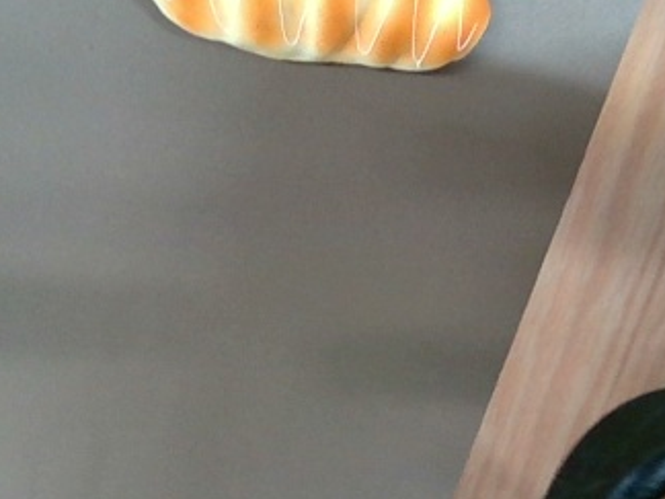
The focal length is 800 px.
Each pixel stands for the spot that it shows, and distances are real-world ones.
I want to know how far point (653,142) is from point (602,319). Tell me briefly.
Going straight from point (653,142) to point (602,319) covers 3.9 cm.
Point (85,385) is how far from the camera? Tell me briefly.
The range from the camera to point (85,385) is 36.9 cm.
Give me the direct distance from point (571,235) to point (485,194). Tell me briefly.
Going straight from point (571,235) to point (485,194) covers 17.7 cm.
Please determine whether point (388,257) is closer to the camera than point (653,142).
No
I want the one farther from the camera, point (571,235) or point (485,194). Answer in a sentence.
When point (571,235) and point (485,194) are compared by camera distance, the farther is point (485,194).
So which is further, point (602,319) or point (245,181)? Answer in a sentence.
Seen from the camera, of point (602,319) and point (245,181) the further one is point (245,181).
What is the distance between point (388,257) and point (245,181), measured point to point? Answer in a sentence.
The vector from point (388,257) to point (245,181) has a length of 7.5 cm.
